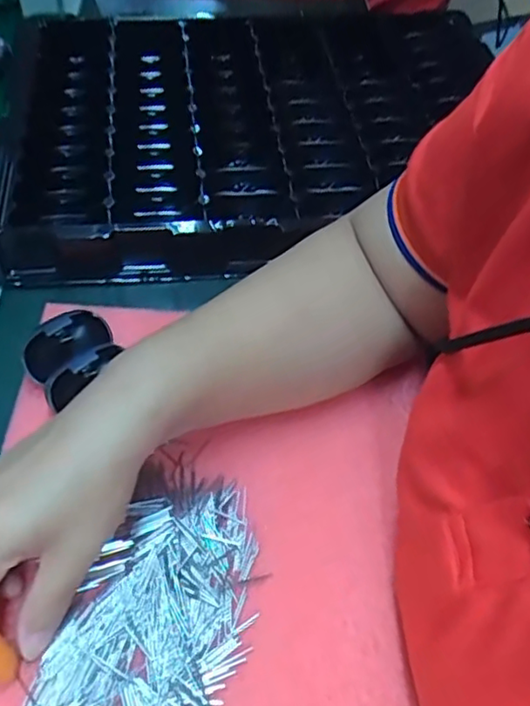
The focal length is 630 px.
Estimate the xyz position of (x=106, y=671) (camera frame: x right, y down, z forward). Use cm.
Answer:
(-7.5, 15.2, 29.9)

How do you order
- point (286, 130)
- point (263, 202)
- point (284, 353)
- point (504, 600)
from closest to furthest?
point (504, 600) < point (284, 353) < point (263, 202) < point (286, 130)

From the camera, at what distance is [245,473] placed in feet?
1.21

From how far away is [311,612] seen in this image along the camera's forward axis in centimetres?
32.2

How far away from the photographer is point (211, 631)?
314mm

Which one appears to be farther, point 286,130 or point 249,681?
point 286,130

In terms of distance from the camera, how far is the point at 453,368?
0.935ft

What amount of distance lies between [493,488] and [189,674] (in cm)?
16.9

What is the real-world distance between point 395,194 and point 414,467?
15.7 cm

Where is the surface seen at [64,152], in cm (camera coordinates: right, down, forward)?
(-17.5, -17.6, 54.2)

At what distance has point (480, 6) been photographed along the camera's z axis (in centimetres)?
137.3

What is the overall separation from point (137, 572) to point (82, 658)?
0.05m

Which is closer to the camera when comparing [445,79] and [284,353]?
[284,353]

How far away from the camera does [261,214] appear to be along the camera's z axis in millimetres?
486

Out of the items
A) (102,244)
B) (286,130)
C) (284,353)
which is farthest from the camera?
(286,130)

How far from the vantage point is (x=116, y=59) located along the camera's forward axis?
608 millimetres

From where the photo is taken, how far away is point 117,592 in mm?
322

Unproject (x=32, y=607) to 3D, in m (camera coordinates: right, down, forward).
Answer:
(-0.108, 0.118, 0.289)

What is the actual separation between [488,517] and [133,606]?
18.1 centimetres

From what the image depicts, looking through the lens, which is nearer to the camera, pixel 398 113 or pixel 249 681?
pixel 249 681

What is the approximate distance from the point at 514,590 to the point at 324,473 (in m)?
0.15

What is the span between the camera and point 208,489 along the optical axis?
362 mm
